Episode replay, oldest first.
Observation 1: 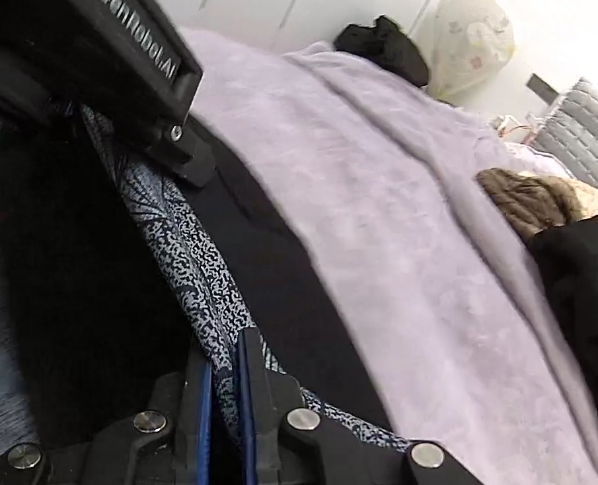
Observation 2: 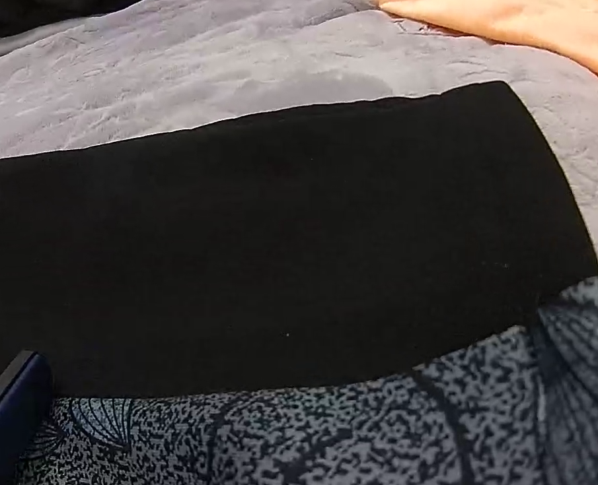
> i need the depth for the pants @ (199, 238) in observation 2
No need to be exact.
~118 mm
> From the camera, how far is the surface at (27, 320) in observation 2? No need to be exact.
~106 mm
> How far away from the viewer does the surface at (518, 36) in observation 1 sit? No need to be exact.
~1632 mm
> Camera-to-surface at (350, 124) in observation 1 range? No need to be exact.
~475 mm
